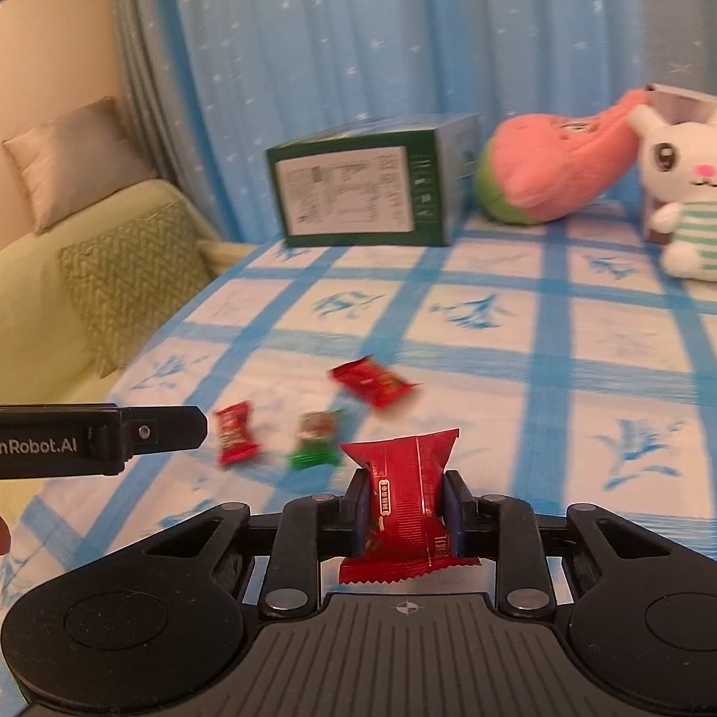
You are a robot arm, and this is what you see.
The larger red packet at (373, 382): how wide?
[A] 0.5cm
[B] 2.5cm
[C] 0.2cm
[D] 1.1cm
B
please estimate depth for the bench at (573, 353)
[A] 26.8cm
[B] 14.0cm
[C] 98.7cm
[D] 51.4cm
A
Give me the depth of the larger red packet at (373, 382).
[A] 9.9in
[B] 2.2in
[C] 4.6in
A
